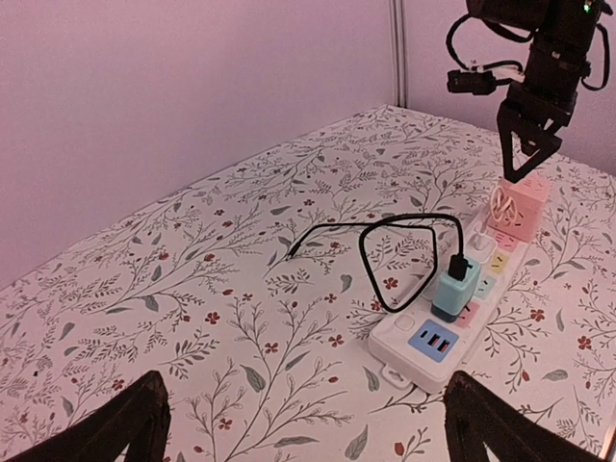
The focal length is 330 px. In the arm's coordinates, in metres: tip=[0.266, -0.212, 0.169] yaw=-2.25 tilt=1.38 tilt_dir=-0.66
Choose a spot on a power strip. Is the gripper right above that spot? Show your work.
Power strip: pixel (422, 348)
Going straight down, the gripper lands: below the picture
Error right in the picture ≈ 0.081 m
Error up in the picture ≈ 0.095 m
Picture right, in the arm's axes = (cos(yaw), sin(yaw)) = (cos(-2.25), sin(-2.25)) = (-0.628, -0.778)
Picture up, in the arm's axes = (-sin(yaw), cos(yaw)) = (0.778, -0.628)
Move = error right × picture right + error up × picture up = 0.081 × (-0.628, -0.778) + 0.095 × (0.778, -0.628) = (0.023, -0.123) m
Goal = tip + move = (0.266, -0.212) + (0.023, -0.123) = (0.289, -0.335) m
Distance to move = √(0.023² + (-0.123)²) = 0.125 m
Lined up (within 0.02 m)? 0.125 ≥ 0.02, so no
